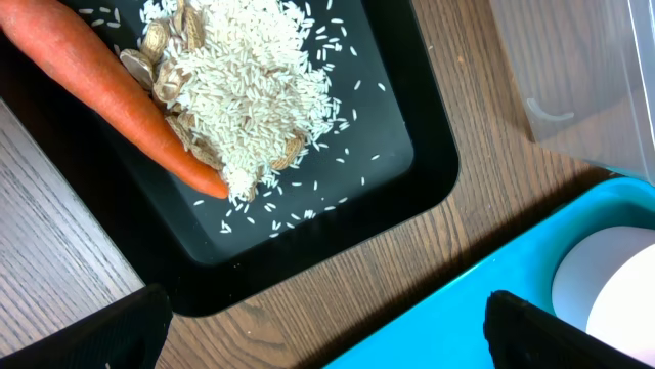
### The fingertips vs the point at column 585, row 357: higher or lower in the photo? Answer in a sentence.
The fingertips are higher in the photo.

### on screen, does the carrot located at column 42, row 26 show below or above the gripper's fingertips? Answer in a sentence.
The carrot located at column 42, row 26 appears above the gripper's fingertips in the camera image.

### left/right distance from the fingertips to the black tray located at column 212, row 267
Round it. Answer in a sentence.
The lateral move that lines the hand up with the black tray located at column 212, row 267 is 8 centimetres to the left.

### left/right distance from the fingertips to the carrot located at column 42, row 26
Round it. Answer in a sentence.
The lateral move that lines the hand up with the carrot located at column 42, row 26 is 13 centimetres to the left.

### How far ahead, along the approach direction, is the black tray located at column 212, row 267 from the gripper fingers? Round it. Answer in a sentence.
The gripper's remaining advance to be level with the black tray located at column 212, row 267 is 10 centimetres.

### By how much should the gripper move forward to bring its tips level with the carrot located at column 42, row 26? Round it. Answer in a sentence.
In the gripper's forward direction, the gap from the tips to the carrot located at column 42, row 26 measures 9 centimetres.

